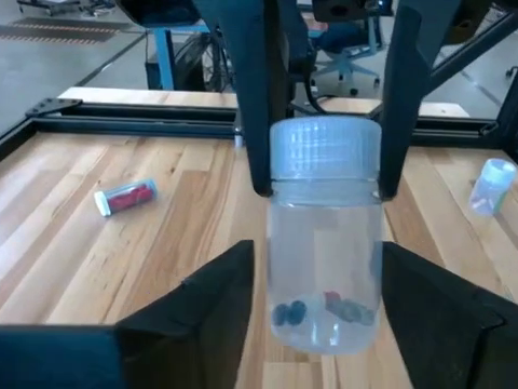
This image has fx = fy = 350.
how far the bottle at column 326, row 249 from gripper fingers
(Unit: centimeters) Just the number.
1.7
